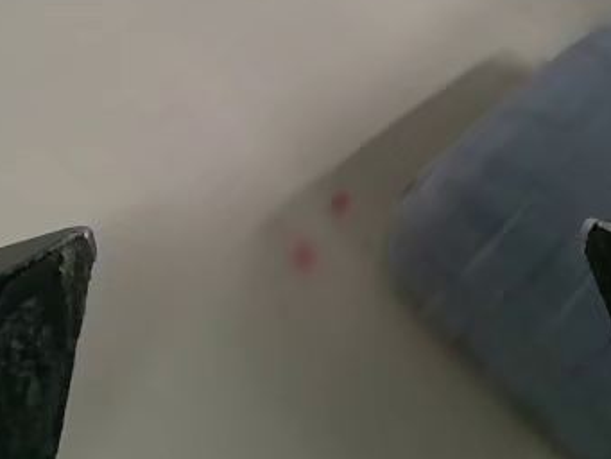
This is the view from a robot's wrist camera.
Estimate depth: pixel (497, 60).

29.7cm.

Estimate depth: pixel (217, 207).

19.7cm.

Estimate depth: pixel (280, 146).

21.8cm.

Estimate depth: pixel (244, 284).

18.6cm.

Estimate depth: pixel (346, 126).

23.3cm.

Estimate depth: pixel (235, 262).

18.8cm.

